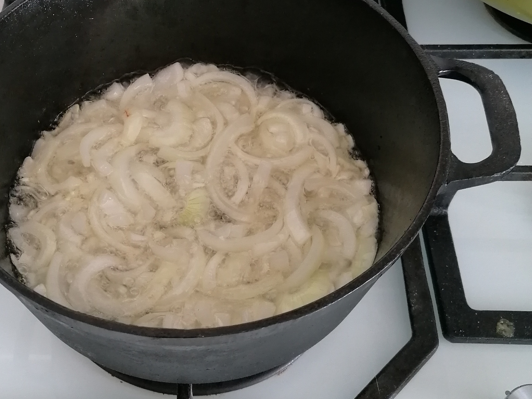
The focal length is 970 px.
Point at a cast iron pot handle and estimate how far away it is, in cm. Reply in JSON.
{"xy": [494, 121], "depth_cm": 51.6}
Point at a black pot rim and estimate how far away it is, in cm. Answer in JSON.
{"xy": [220, 330], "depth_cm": 43.2}
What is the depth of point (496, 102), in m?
0.52
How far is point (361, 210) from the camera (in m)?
0.60
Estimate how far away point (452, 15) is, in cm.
70.1
